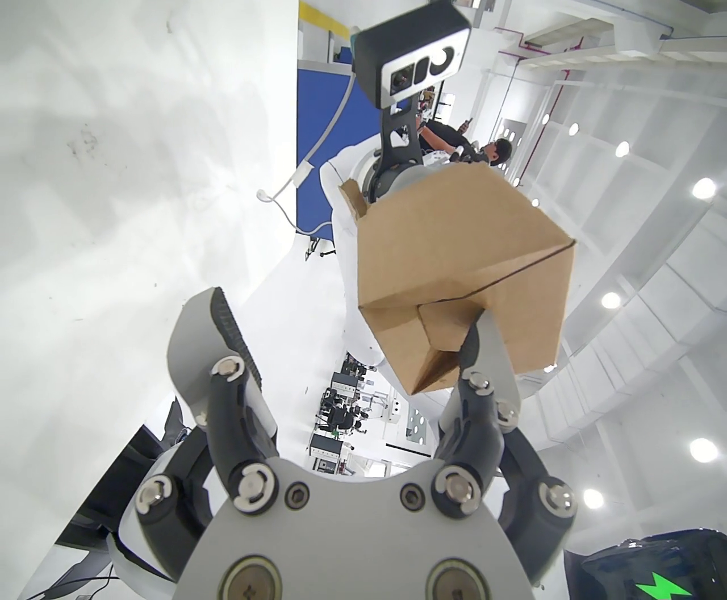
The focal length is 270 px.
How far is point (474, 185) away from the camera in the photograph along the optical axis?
5.39 inches

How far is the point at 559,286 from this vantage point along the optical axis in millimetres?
105

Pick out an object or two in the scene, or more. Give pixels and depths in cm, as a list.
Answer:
- carton (455,250): 11.3 cm

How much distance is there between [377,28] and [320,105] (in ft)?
3.103

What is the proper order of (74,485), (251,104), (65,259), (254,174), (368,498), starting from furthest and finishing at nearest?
(254,174)
(251,104)
(74,485)
(65,259)
(368,498)

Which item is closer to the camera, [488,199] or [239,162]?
[488,199]

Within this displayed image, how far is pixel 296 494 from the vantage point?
0.199 ft

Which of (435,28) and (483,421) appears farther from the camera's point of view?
(435,28)

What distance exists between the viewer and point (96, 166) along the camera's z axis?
196 millimetres

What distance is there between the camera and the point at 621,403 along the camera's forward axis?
11.827 feet

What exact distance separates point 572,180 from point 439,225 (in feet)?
21.271

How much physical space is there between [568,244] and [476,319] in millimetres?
42

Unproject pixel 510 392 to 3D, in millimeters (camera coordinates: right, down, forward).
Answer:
(51, 28, 86)

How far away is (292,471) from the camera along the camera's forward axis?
0.207ft

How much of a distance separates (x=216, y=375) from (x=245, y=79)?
416mm

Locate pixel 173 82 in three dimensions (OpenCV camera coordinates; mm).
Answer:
(-170, -212, 239)

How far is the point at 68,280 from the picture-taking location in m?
0.196

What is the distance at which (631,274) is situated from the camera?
12.163ft
